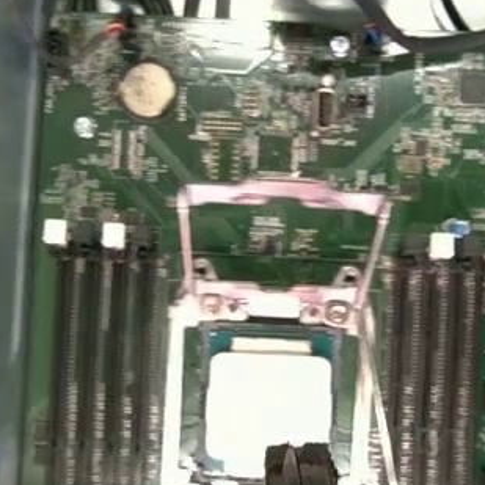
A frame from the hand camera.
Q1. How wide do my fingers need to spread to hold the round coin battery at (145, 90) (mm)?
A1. 20 mm

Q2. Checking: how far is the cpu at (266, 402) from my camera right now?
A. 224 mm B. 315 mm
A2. A

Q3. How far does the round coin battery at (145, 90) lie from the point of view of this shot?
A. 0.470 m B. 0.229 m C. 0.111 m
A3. B

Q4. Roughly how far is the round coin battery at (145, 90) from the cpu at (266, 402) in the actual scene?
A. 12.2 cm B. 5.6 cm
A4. A

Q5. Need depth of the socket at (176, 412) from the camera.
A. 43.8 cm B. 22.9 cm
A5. B

